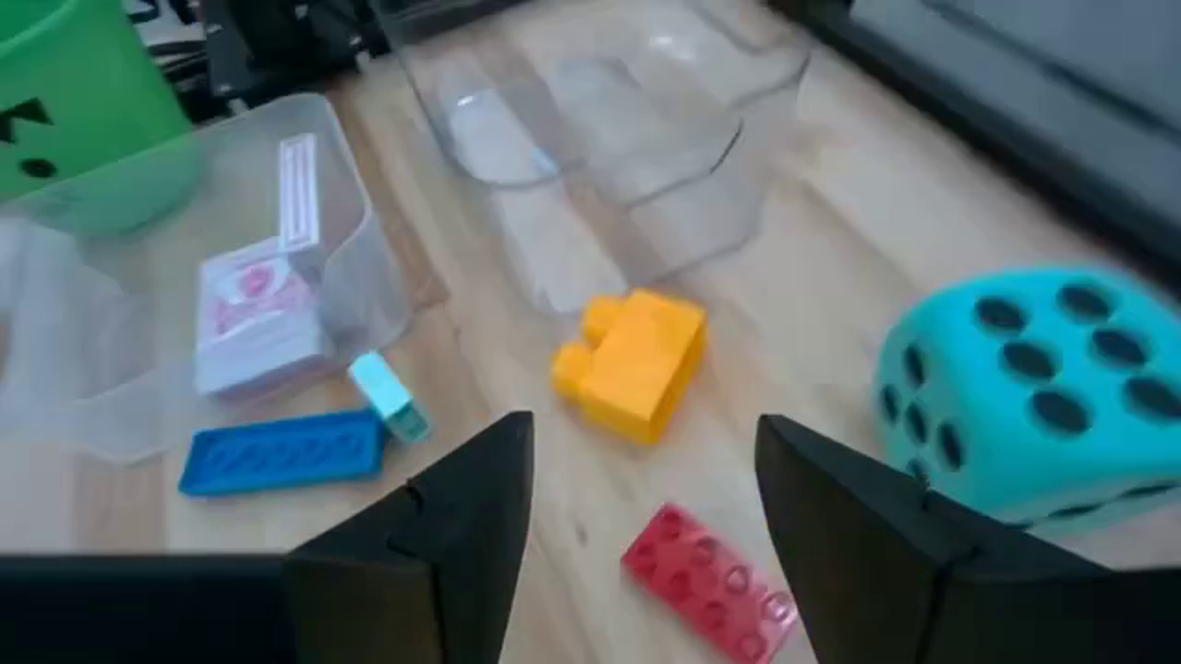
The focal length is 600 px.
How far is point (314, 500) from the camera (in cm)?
29.0
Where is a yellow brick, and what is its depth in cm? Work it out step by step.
Location: (632, 360)
Edge pixels: (593, 424), (660, 295)
Size in pixels = √((660 − 593)² + (424 − 295)²) = 145 px
Real size ≈ 7.0 cm
Depth = focal length × real size / size in pixels = 600 × 7.0 / 145 = 29.0 cm
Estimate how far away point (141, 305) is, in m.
0.379
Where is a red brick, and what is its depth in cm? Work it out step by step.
Location: (711, 576)
Edge pixels: (685, 623), (739, 556)
Size in pixels = √((739 − 685)² + (623 − 556)²) = 86 px
Real size ≈ 3.2 cm
Depth = focal length × real size / size in pixels = 600 × 3.2 / 86 = 22.3 cm
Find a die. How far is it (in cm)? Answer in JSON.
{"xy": [1006, 395], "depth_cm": 19.2}
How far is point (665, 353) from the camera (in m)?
0.276
